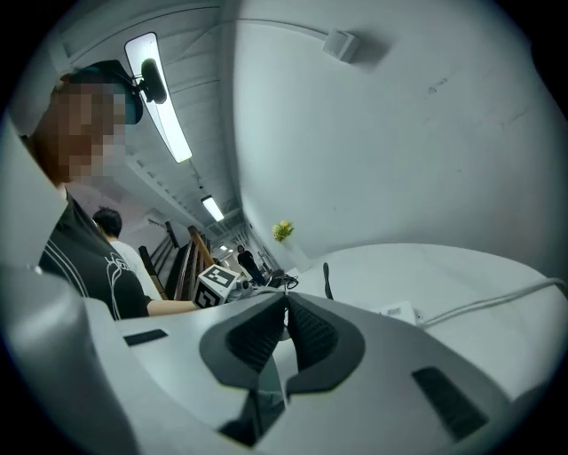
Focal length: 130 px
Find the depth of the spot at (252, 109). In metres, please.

0.730

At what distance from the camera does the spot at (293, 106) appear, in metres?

0.478

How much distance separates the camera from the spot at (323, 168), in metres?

0.560

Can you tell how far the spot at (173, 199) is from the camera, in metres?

1.893

